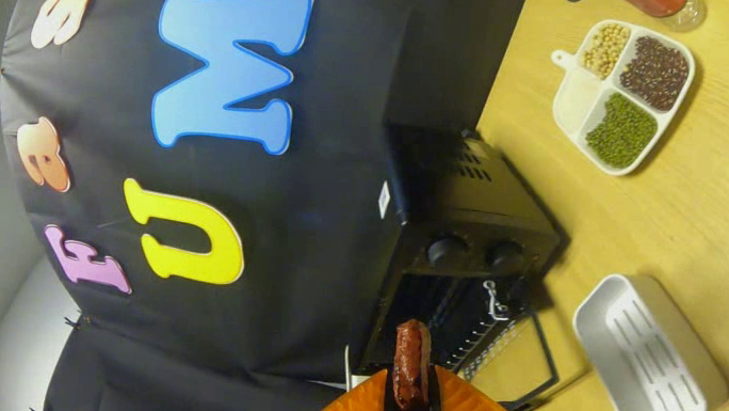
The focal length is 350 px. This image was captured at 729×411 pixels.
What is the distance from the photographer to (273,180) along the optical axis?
0.623 meters

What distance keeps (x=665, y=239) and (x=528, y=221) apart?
14.0 cm

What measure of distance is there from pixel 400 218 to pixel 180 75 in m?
0.497

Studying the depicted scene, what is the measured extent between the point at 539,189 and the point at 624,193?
14.0 centimetres

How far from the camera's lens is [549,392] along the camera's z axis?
0.937ft

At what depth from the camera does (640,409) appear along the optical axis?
144 mm

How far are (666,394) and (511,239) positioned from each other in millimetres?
219

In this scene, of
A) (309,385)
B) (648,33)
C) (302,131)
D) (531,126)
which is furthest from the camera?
(309,385)

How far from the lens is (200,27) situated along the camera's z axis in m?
0.446

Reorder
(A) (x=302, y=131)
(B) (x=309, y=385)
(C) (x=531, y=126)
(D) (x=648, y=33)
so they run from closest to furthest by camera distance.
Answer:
(D) (x=648, y=33), (C) (x=531, y=126), (A) (x=302, y=131), (B) (x=309, y=385)

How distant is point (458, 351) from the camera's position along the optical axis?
40.6 cm

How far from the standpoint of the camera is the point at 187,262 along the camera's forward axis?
0.755 m

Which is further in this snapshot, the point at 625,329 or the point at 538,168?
the point at 538,168

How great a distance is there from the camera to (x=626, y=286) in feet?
0.646

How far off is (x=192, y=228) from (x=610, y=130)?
77.3cm

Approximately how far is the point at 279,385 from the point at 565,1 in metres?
1.332

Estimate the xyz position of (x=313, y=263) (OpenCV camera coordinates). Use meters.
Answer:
(-0.113, 0.142, 0.734)

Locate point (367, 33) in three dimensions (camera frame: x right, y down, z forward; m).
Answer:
(-0.004, -0.295, 0.456)

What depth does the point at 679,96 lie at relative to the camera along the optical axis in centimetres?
16.3

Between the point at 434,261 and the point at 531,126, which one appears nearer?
the point at 434,261

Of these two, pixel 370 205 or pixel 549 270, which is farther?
pixel 370 205

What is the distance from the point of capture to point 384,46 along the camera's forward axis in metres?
0.467

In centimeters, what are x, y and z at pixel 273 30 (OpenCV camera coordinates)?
(-15.0, -30.9, 45.5)
